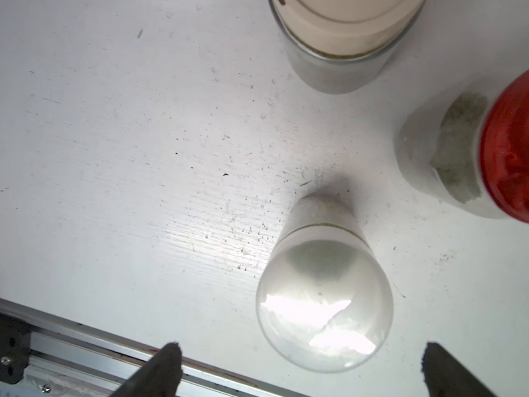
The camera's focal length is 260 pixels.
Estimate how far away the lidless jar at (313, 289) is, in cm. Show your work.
True size ≈ 6.3 cm
Edge pixels: (257, 319), (375, 258)
Size in pixels = √((375 − 257)² + (319 − 258)²) = 133 px
Depth = focal length × true size / size in pixels = 260 × 6.3 / 133 = 12.3 cm
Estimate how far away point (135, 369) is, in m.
0.29
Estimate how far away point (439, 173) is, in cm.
14.7
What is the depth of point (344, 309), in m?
0.12
